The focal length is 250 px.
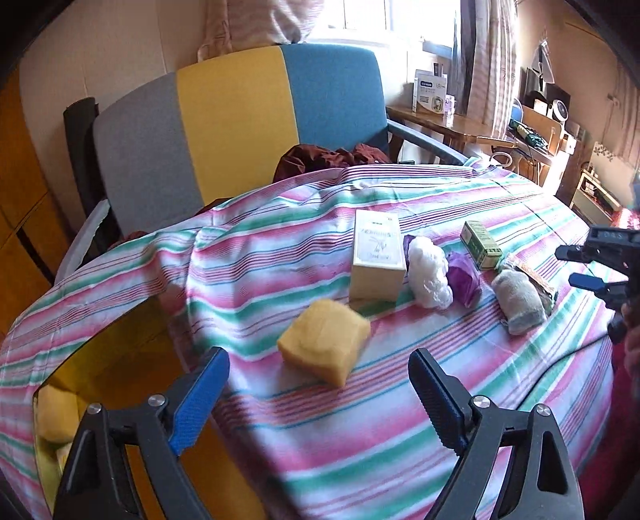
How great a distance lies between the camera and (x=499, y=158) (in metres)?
0.85

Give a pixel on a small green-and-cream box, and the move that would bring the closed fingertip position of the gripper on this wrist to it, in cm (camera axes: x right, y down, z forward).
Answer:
(480,245), offset (21.6, -8.1, 14.2)

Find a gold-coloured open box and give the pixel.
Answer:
(100, 360)

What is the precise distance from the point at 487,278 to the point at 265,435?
309 mm

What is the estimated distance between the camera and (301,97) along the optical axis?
0.67m

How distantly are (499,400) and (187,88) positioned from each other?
40.32 inches

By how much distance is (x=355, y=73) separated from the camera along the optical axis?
26.03 inches

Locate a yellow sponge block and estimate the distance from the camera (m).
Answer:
(325,345), 0.185 m

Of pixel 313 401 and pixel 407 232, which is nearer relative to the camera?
pixel 313 401

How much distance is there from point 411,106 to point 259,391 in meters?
1.45

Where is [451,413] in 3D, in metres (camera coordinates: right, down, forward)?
(0.046, 0.046, 0.066)

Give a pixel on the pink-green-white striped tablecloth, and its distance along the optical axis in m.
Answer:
(360, 440), 0.160 m

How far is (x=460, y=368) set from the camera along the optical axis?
0.19 metres

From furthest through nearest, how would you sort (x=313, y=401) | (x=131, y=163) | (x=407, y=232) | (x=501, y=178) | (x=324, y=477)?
(x=131, y=163) → (x=501, y=178) → (x=407, y=232) → (x=313, y=401) → (x=324, y=477)

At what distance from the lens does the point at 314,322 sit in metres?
0.20

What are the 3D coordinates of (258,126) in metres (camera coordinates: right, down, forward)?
(-0.199, -0.511, 0.684)

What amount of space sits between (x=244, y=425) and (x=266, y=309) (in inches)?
4.76

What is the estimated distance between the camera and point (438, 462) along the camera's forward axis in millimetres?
138

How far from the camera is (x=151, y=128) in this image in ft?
1.85

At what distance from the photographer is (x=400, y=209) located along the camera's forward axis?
1.199 feet

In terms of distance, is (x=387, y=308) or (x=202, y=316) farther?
(x=387, y=308)
